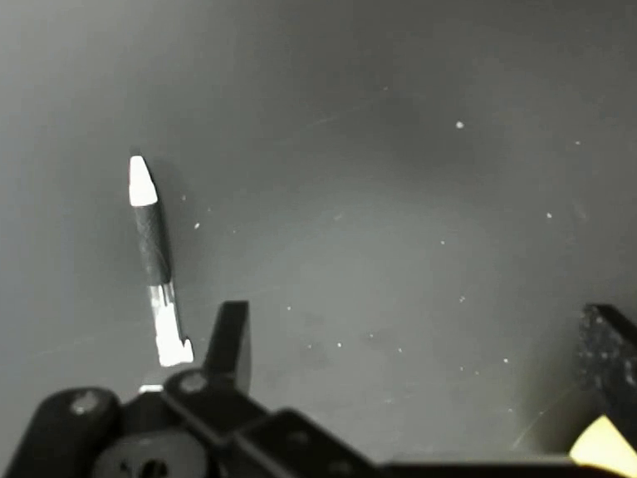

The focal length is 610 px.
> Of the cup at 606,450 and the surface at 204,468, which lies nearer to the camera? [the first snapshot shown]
The surface at 204,468 sits closer.
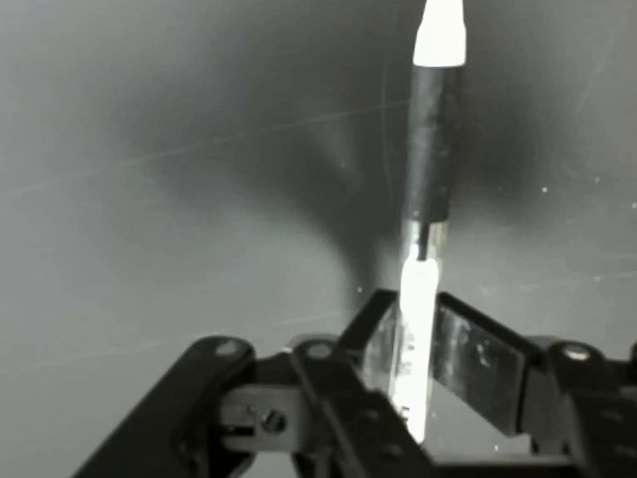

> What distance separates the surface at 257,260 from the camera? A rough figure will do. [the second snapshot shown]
I'd estimate 20 cm.
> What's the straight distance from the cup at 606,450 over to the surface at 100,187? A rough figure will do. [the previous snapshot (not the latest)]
Around 26 cm.
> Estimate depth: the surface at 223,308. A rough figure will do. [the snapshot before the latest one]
That's 15 cm.
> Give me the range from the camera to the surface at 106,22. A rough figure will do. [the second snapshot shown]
About 17 cm from the camera.
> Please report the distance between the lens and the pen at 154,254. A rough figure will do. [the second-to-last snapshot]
Roughly 26 cm from the viewpoint.
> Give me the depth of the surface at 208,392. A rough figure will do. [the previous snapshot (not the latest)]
11 cm.
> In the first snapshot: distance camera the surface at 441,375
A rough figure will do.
It's 29 cm away.
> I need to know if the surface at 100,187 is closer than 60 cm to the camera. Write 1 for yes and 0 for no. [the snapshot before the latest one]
1
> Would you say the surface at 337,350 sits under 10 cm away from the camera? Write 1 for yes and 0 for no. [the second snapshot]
0
